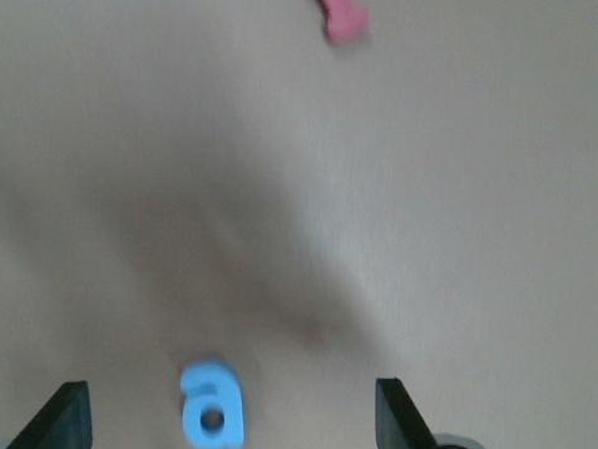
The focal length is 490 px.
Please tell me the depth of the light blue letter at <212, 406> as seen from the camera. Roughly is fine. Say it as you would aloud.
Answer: nineteen centimetres
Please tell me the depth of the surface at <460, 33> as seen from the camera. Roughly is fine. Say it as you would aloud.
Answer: twenty centimetres
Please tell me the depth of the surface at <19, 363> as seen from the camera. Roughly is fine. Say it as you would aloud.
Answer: eighteen centimetres
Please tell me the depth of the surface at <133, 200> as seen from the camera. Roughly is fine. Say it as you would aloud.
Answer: eighteen centimetres
